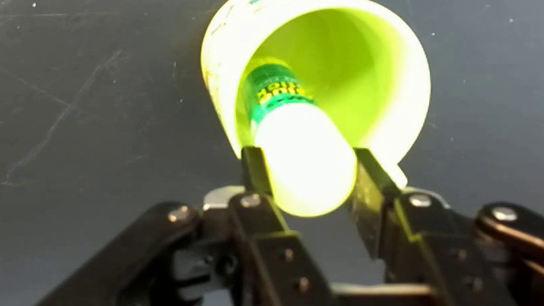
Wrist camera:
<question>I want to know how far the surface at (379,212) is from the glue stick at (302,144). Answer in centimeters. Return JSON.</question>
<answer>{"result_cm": 3.9}</answer>
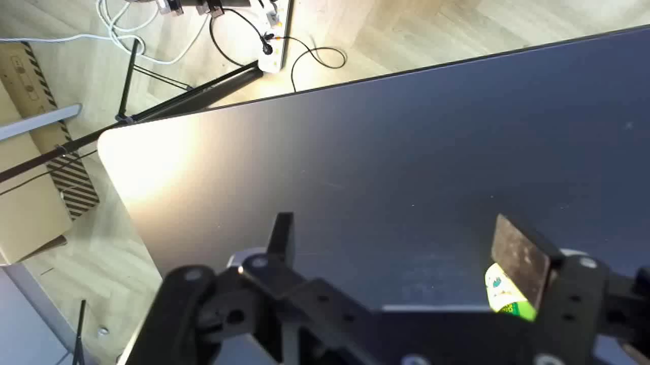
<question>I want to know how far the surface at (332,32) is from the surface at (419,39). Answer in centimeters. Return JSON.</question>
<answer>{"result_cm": 31.0}</answer>
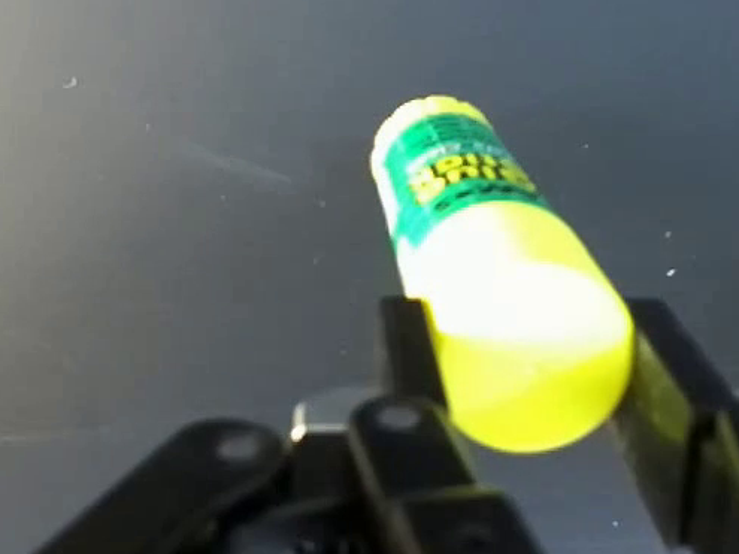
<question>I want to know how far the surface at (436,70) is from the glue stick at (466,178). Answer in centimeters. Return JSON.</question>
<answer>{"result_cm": 12.7}</answer>
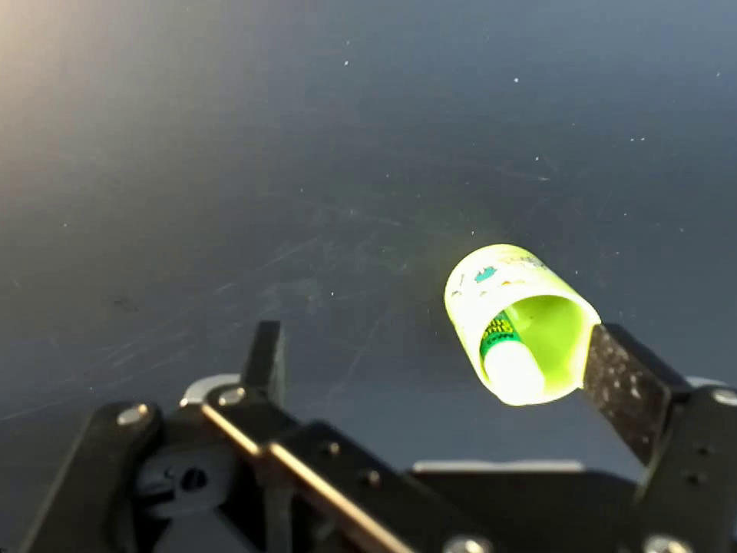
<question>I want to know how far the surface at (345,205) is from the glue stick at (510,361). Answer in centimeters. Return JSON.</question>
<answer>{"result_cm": 16.6}</answer>
